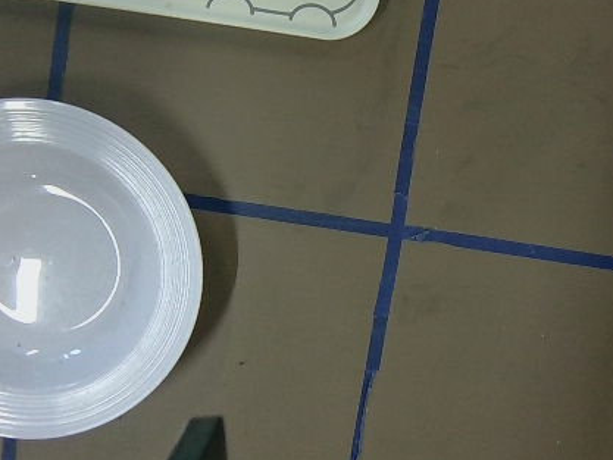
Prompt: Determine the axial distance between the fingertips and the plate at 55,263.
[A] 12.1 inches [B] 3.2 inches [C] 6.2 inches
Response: [A] 12.1 inches

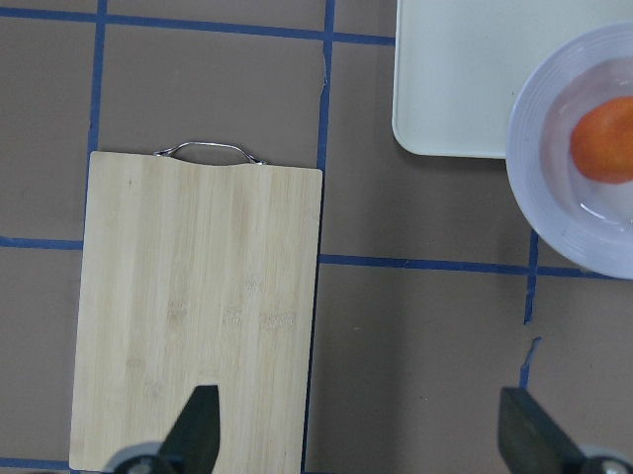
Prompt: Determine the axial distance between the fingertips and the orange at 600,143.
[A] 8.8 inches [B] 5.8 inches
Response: [A] 8.8 inches

